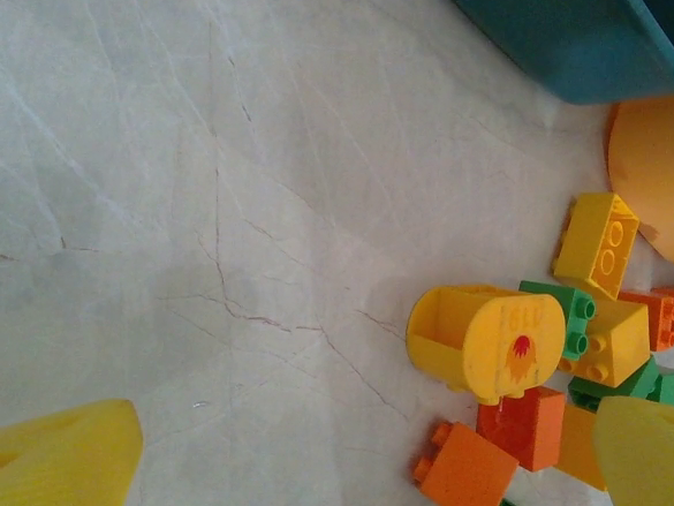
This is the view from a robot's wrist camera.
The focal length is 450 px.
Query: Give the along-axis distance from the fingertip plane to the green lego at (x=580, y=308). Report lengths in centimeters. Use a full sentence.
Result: Ignoring sideways offset, the green lego at (x=580, y=308) is ahead of the fingertips along the gripper's pointing direction by 10.1 centimeters.
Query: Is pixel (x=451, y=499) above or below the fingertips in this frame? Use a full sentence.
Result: In the frame, pixel (x=451, y=499) is below the fingertips.
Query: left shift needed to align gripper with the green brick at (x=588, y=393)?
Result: No.
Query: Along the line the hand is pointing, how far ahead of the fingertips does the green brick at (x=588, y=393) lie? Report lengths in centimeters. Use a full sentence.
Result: Along the tool axis, the green brick at (x=588, y=393) sits beyond the tool tip by 12.0 centimeters.
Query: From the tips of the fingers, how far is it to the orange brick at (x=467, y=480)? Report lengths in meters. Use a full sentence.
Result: The orange brick at (x=467, y=480) is located 0.109 meters from the end effector's fingertips.
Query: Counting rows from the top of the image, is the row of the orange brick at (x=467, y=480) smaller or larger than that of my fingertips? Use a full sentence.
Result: The row number is larger for the orange brick at (x=467, y=480).
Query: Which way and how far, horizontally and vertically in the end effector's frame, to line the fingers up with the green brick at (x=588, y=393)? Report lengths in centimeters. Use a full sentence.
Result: Aligning the claw with the green brick at (x=588, y=393) in gripper coordinates takes 12.4 centimeters to the right and 10.7 centimeters down.
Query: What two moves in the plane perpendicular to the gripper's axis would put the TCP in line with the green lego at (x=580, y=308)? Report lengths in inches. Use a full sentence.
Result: The in-plane displacement from the gripper axis to the green lego at (x=580, y=308) amounts to 3.8 inches to the right and 1.5 inches down.
